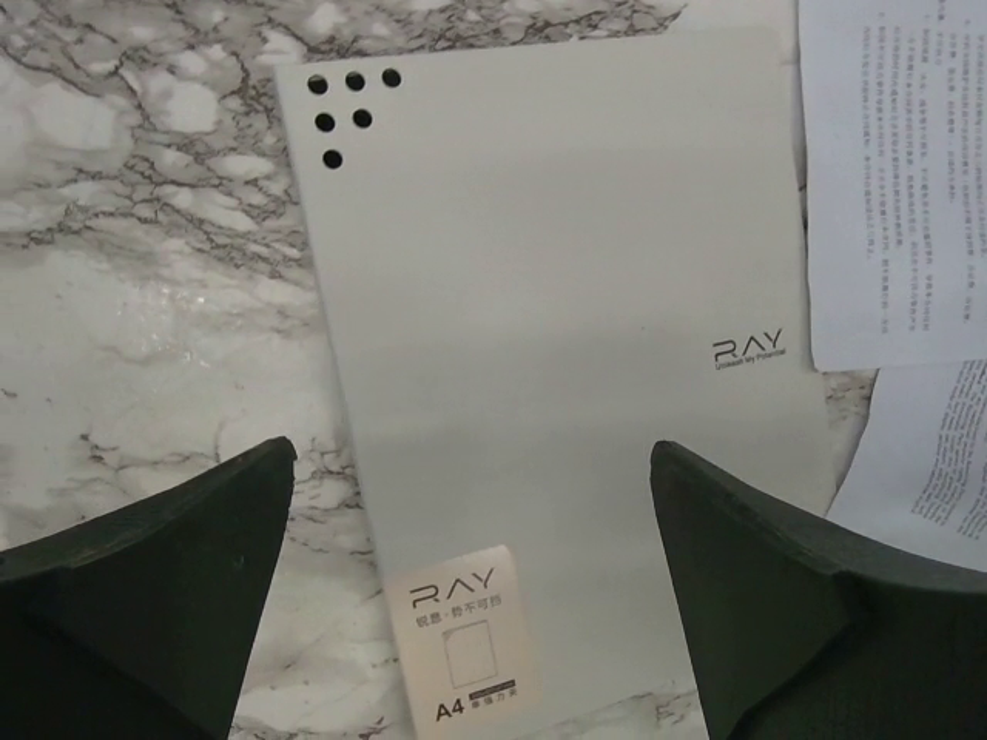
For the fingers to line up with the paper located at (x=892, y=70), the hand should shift 0.208 m to the right.
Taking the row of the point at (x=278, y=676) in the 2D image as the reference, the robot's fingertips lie above it.
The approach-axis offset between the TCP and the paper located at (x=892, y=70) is 0.235 m.
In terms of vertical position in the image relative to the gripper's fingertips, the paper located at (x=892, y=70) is further up.
